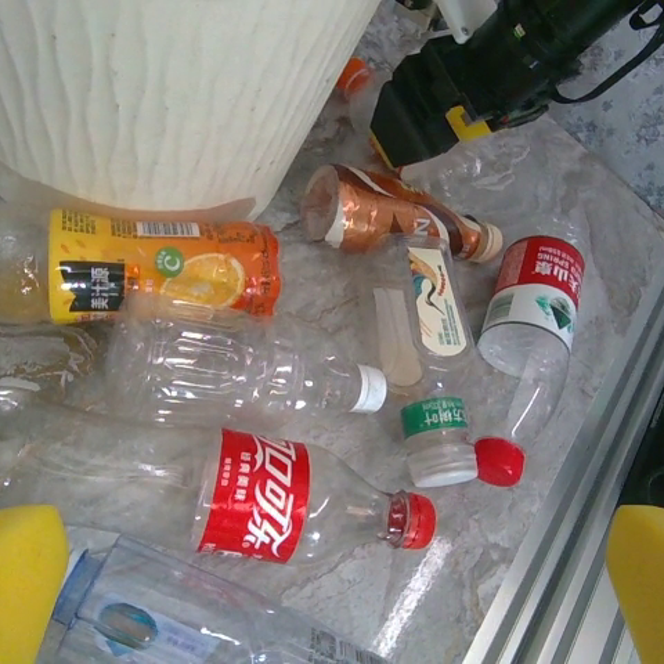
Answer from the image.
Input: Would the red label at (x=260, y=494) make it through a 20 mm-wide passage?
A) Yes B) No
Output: B)
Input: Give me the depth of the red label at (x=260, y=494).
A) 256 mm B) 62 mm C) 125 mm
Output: A)
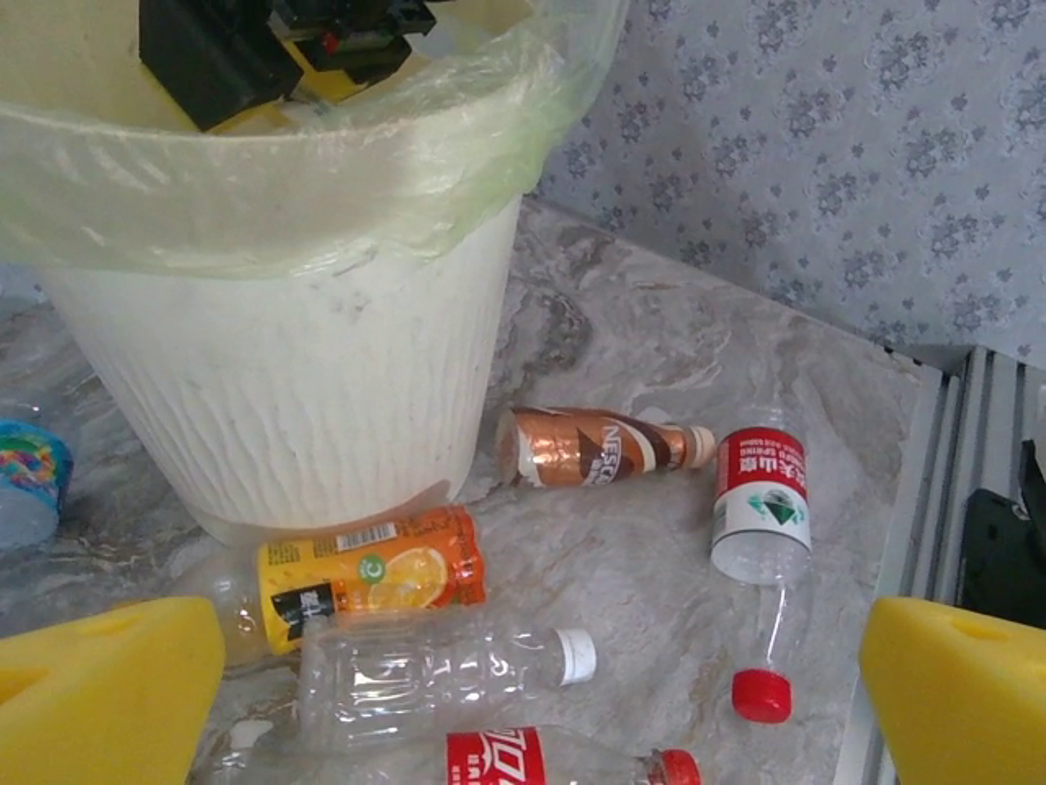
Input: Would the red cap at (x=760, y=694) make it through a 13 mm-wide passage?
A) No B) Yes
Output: A)
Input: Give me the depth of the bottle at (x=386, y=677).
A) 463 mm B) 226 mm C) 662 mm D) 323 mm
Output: D)
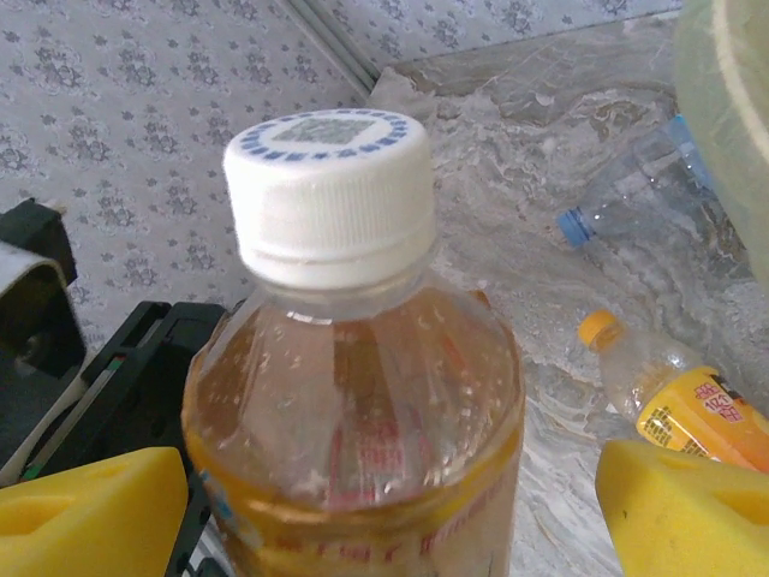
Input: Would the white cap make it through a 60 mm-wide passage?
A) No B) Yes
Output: B)
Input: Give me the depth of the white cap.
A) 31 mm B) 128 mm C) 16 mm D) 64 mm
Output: D)
